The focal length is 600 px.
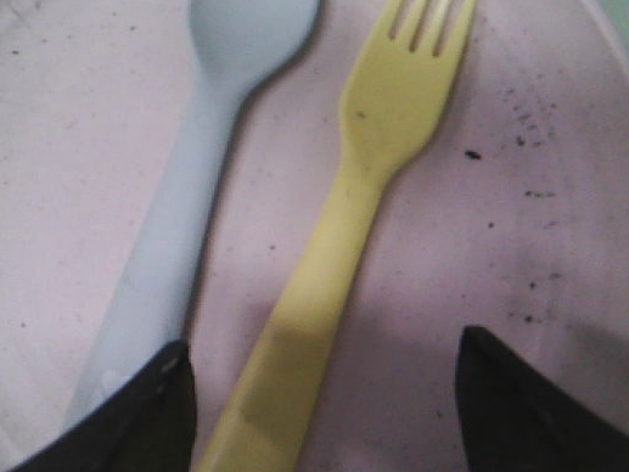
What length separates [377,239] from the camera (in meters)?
0.154

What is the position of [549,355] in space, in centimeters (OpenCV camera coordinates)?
(5.7, 2.9, 14.6)

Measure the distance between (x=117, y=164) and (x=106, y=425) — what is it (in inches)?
3.39

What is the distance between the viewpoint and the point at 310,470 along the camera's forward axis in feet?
0.489

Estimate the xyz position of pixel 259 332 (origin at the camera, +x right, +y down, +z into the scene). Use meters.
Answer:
(-0.014, 0.024, 0.152)

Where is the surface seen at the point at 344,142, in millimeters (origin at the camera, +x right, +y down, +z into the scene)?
(8, -23, 147)

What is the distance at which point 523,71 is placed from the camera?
0.151 m

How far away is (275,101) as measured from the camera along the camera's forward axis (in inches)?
6.15

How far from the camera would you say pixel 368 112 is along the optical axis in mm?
147

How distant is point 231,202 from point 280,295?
0.027 m

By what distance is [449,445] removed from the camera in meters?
0.149

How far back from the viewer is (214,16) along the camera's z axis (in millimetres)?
154

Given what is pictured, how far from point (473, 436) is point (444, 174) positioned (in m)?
0.071

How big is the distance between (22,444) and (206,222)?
6.9 centimetres

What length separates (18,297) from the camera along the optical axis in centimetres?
15.2

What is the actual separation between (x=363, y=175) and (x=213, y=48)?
0.052m

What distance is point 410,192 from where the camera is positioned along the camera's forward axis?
6.08 inches

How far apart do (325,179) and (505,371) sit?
7.5 cm
